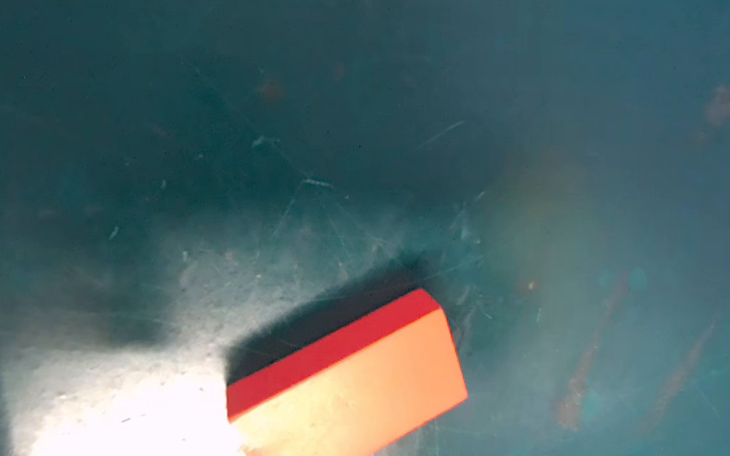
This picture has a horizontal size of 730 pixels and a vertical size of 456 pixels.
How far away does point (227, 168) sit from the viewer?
0.385 feet

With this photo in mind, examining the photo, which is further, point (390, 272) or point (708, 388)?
point (708, 388)

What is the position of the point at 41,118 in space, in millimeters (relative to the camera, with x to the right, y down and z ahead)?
(-69, -22, 104)

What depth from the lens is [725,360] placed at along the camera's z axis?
191 mm

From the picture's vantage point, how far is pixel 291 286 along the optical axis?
0.424 ft

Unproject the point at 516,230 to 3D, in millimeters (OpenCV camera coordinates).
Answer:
(46, 1, 145)

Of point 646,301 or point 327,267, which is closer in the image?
point 327,267

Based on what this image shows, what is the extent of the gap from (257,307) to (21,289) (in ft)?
0.174

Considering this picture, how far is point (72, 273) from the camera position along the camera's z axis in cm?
11.3

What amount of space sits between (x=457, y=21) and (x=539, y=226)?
0.063m

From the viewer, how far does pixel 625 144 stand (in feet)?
0.491

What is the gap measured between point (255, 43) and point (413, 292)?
0.236 feet

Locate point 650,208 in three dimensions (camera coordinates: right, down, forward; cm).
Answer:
(9.6, -0.6, 15.9)

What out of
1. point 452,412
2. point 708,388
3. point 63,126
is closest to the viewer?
point 63,126

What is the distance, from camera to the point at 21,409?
0.386 ft

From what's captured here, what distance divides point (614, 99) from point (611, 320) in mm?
71

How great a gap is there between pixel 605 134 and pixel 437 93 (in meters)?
0.058

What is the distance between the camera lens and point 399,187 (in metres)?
0.131

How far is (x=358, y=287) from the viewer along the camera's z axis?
13.5 cm

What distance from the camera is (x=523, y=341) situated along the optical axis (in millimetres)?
157

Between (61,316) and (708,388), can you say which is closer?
(61,316)

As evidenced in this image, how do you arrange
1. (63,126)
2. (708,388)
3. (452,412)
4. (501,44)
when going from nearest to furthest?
(63,126)
(501,44)
(452,412)
(708,388)

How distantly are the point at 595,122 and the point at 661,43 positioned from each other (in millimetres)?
31
